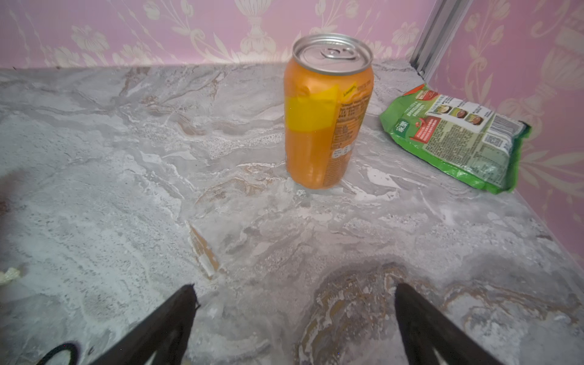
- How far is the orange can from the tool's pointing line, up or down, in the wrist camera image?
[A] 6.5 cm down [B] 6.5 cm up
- [B] 6.5 cm up
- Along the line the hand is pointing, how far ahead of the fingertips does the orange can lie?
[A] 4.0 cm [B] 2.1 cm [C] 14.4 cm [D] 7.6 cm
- [D] 7.6 cm
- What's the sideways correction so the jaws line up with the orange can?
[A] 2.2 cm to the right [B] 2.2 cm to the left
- [A] 2.2 cm to the right
